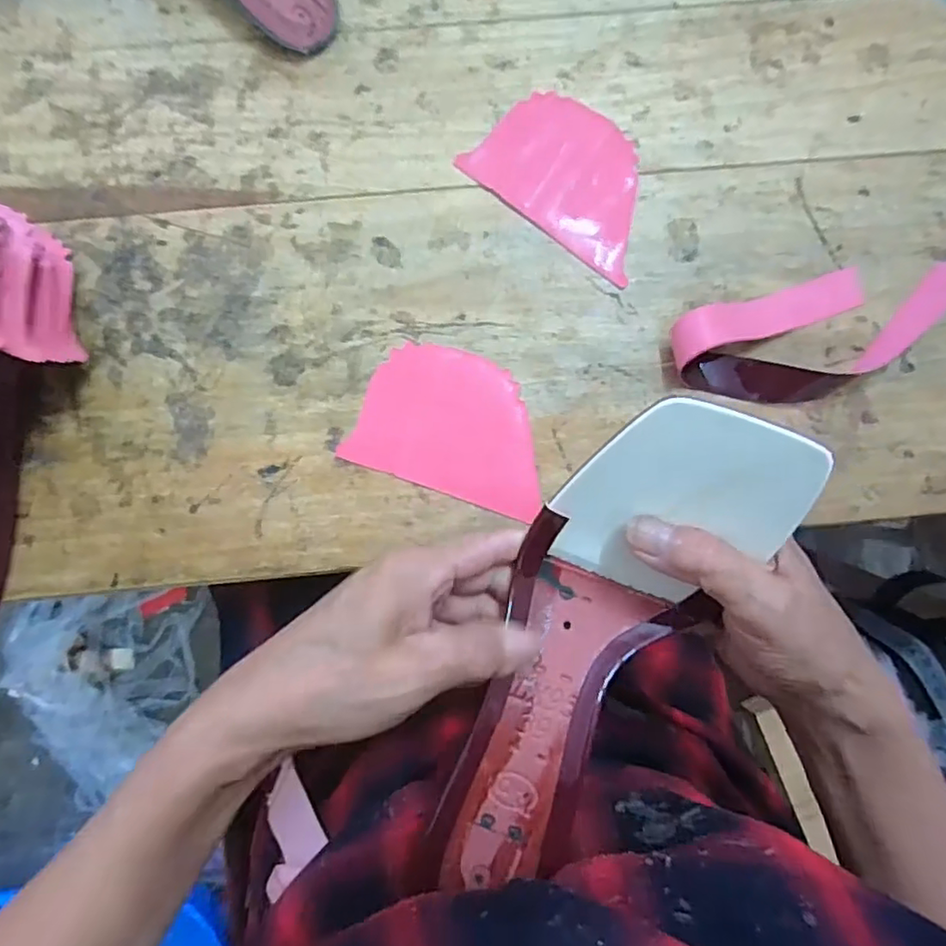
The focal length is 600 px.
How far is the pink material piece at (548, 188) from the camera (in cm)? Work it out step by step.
Edges: (455, 158), (627, 285)
Real size ≈ 14.2 cm
Size in pixels = √((627 - 455)² + (285 - 158)²) = 214 px
Depth = focal length × real size / size in pixels = 600 × 14.2 / 214 = 39.8 cm
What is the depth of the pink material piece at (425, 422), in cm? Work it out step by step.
Edges: (343, 438), (541, 507)
Real size ≈ 13.0 cm
Size in pixels = √((541 - 343)² + (507 - 438)²) = 210 px
Depth = focal length × real size / size in pixels = 600 × 13.0 / 210 = 37.1 cm
